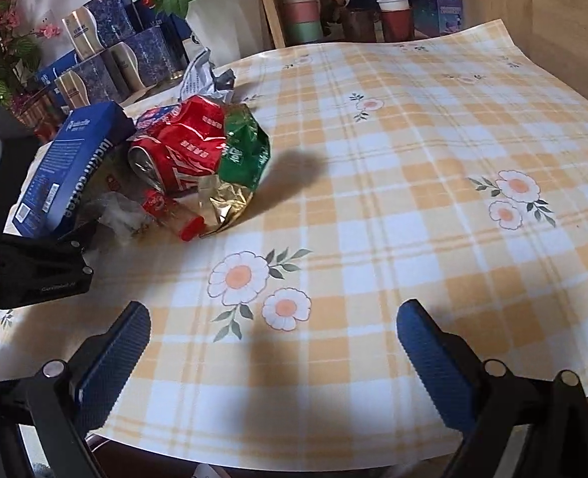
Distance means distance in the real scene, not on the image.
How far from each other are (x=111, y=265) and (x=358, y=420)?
8.16 inches

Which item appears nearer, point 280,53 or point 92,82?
point 280,53

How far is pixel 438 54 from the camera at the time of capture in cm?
40.4

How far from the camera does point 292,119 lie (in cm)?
31.4

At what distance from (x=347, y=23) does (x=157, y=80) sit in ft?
1.769

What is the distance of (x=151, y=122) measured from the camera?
31.2cm

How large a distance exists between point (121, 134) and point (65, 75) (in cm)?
75.1

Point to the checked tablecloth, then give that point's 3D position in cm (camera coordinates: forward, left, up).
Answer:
[400, 198], at (20.3, -7.4, 2.7)

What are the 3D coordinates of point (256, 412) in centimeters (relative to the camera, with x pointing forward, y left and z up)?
(12.9, 1.6, -8.2)

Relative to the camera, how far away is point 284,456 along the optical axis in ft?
0.368

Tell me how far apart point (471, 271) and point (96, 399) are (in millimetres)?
180

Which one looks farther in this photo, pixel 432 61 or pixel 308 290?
pixel 432 61

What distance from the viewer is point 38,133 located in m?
0.630

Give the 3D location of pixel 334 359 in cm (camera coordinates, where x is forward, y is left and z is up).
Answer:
(14.1, -2.0, -5.8)

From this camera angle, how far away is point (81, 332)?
0.572ft

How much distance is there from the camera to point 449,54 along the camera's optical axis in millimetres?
403

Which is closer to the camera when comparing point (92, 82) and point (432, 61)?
point (432, 61)

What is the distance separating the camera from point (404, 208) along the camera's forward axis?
0.196 meters
